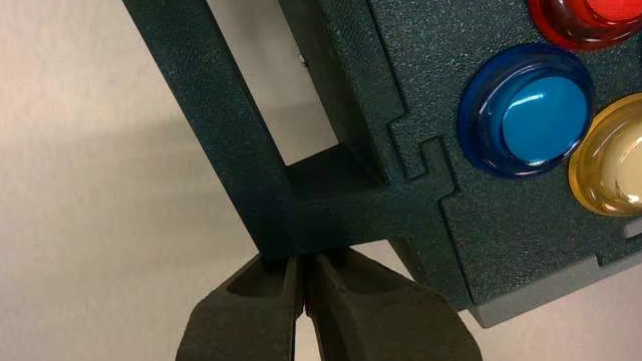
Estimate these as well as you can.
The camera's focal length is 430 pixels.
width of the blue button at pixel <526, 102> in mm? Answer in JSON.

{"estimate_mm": 30}

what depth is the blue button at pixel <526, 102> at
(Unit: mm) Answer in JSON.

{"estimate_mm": 97}

